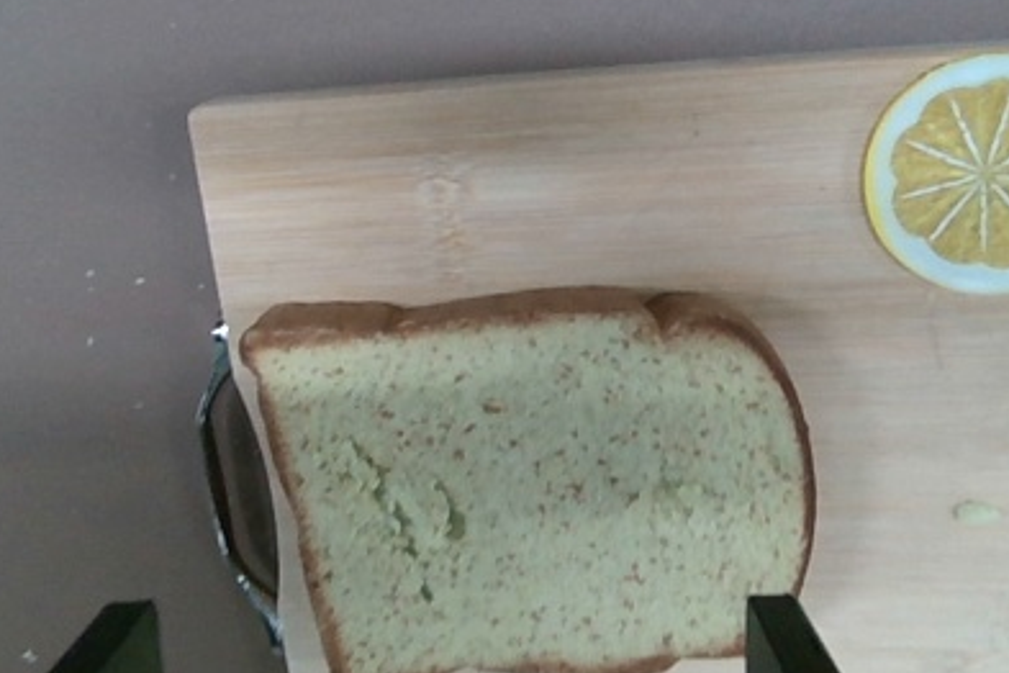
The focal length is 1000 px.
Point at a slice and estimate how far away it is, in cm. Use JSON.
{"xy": [548, 479], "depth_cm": 26.7}
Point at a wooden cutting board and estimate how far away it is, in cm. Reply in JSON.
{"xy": [974, 425], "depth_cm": 25.8}
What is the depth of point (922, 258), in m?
0.245
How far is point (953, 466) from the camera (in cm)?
26.2
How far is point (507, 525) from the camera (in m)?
0.273
